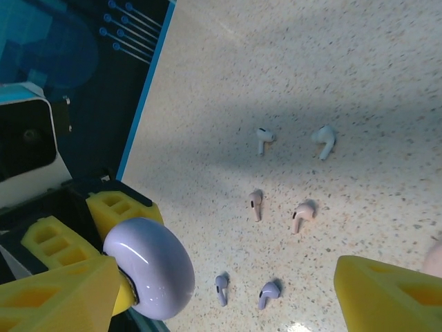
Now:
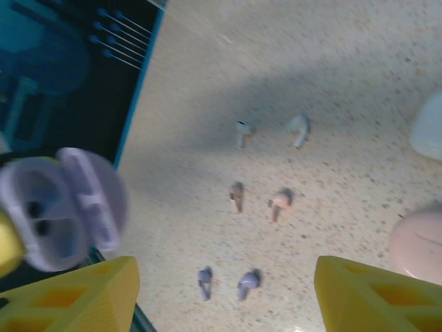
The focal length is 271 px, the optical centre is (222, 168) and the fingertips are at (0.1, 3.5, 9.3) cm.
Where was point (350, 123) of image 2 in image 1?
[380, 139]
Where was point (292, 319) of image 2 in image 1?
[315, 331]
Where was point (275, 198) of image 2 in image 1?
[298, 209]
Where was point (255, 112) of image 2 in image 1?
[276, 118]
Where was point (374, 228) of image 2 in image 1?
[405, 248]
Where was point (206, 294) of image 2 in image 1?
[223, 299]
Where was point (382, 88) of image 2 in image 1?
[415, 105]
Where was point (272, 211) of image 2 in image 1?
[294, 222]
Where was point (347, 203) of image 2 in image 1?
[376, 220]
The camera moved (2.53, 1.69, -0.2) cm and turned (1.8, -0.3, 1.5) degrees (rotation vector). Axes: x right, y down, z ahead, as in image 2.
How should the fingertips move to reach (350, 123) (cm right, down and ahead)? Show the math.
In image 1: (380, 139)
Lens distortion: small
Without the rotation = (380, 139) rotated by (-1.8, 0.3, -1.5) degrees = (381, 143)
Shift in x = 381 - 350 = 31 px
Pixels from centre = 381 - 222 = 159 px
Depth = (focal length × move right - pixels from centre × move ahead) / shift = (271 × 2.53 - 159 × (-0.2)) / 31 = (685.63 - (-31.8)) / 31 = 717.43 / 31 = 23.1 cm
Right of the camera = (x - centre x) × depth / focal length = (350 - 222) × 23.1 / 271 = 10.9 cm
Down from the camera = (y - centre y) × depth / focal length = (123 - 168) × 23.1 / 271 = -3.8 cm
From the fingertips = (right, down, depth) - fingertips = (10.9, -3.8, 23.1) - (0.1, 3.5, 9.3) = (10.8, -7.3, 13.8) cm
Would the fingertips close on that exact spot? no
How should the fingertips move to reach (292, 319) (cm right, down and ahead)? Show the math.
In image 1: (315, 331)
Lens distortion: small
Without the rotation = (315, 331) rotated by (-1.8, 0.3, -1.5) degrees = (323, 341)
Shift in x = 323 - 292 = 31 px
Pixels from centre = 323 - 222 = 101 px
Depth = (focal length × move right - pixels from centre × move ahead) / shift = (271 × 2.53 - 101 × (-0.2)) / 31 = (685.63 - (-20.2)) / 31 = 705.83 / 31 = 22.8 cm
Right of the camera = (x - centre x) × depth / focal length = (292 - 222) × 22.8 / 271 = 5.9 cm
Down from the camera = (y - centre y) × depth / focal length = (319 - 168) × 22.8 / 271 = 12.7 cm
From the fingertips = (right, down, depth) - fingertips = (5.9, 12.7, 22.8) - (0.1, 3.5, 9.3) = (5.8, 9.2, 13.5) cm
Would the fingertips close on that exact spot? no
